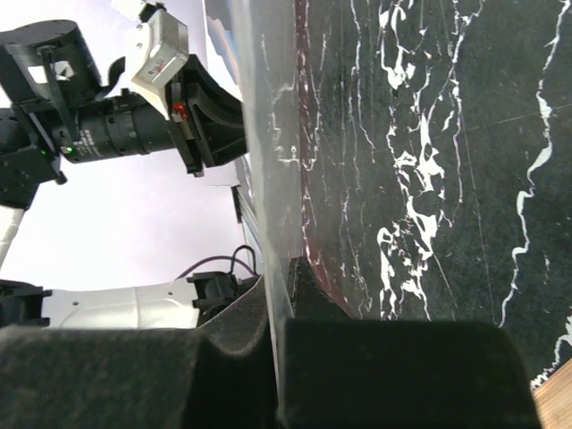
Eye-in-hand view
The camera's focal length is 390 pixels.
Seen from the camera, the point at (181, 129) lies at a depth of 13.8 inches.
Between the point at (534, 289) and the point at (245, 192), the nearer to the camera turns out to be the point at (534, 289).
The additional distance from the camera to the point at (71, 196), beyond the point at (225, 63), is 6.9 inches.
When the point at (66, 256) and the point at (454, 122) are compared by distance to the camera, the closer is the point at (454, 122).
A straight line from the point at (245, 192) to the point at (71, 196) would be 13.4 inches long.
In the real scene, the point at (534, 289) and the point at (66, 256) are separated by 35.1 inches, point to point.
